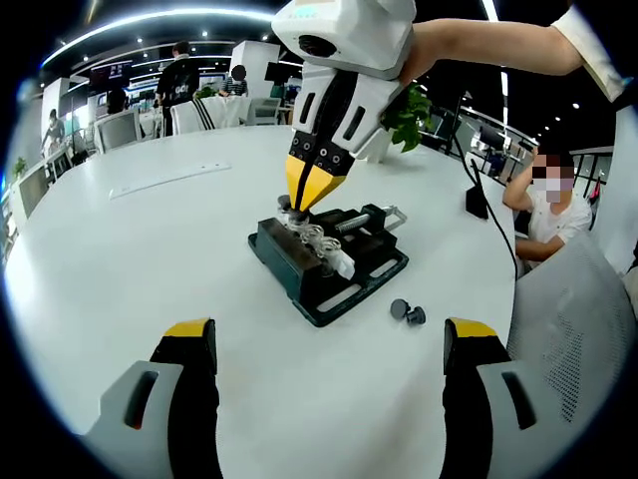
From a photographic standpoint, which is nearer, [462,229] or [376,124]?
[376,124]

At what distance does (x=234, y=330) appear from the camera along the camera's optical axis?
0.14 meters

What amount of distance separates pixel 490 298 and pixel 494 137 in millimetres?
5064

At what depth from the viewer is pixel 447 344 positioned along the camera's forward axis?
8.7 cm

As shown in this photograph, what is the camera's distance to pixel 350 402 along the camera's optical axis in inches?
4.40

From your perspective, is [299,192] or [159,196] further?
[159,196]

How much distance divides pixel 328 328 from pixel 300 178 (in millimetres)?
129

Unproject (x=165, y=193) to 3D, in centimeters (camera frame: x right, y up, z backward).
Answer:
(-29.5, 7.0, -30.1)

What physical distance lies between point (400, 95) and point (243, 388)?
0.785 feet

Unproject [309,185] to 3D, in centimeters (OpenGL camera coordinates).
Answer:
(-1.3, 3.7, -16.8)

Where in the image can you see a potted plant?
[409,110]

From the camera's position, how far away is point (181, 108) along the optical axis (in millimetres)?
687

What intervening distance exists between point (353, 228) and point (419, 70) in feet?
0.58

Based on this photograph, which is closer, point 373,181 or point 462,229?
point 462,229

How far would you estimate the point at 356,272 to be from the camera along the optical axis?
21.9 cm

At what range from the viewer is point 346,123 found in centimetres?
13.6

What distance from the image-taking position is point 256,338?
14.4 centimetres

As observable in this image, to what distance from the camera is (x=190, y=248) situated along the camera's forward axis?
208mm
